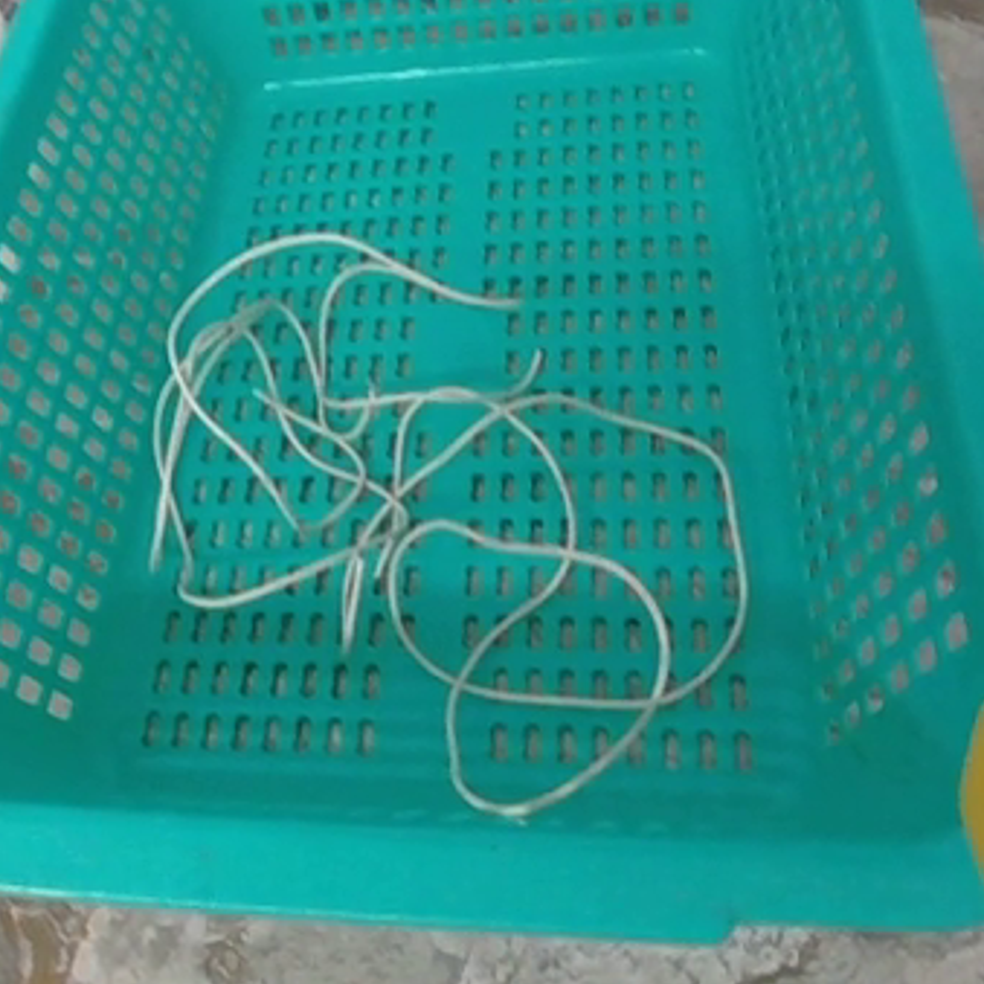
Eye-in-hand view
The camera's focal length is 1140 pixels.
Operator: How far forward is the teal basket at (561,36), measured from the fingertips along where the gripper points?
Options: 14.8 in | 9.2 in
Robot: 14.8 in
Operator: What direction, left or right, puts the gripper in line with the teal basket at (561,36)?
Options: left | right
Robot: right
